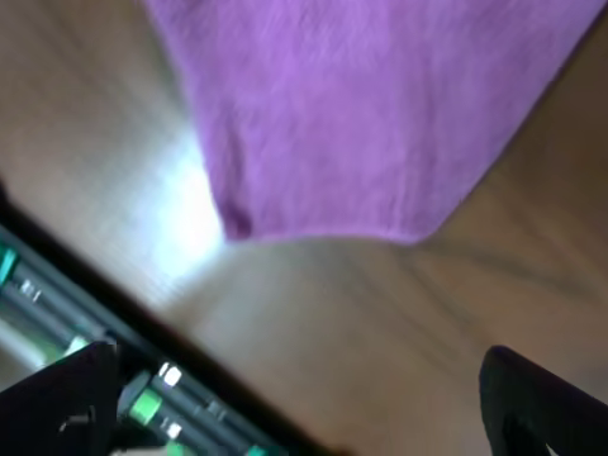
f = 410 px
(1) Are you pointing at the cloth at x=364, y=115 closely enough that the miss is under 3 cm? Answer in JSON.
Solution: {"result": false}
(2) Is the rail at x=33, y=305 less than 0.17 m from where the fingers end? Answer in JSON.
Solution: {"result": false}
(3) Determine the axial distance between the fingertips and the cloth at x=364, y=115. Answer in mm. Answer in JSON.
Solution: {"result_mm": 163}
